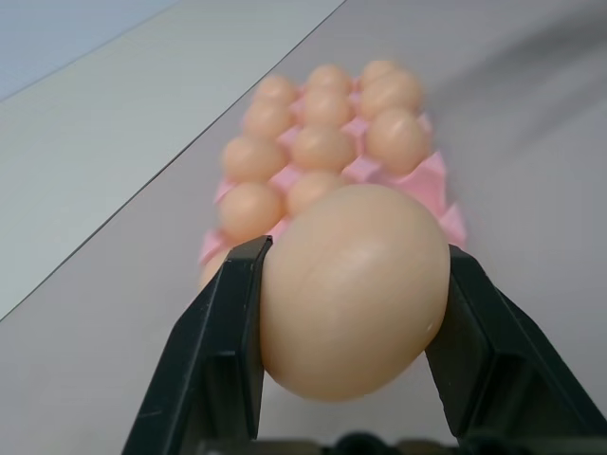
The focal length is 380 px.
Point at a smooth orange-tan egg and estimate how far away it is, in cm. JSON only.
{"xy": [396, 139], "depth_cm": 22.1}
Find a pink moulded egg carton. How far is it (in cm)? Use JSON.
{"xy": [424, 184], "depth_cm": 21.1}
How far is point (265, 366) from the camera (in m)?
0.076
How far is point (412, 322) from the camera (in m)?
0.068
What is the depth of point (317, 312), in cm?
6.6
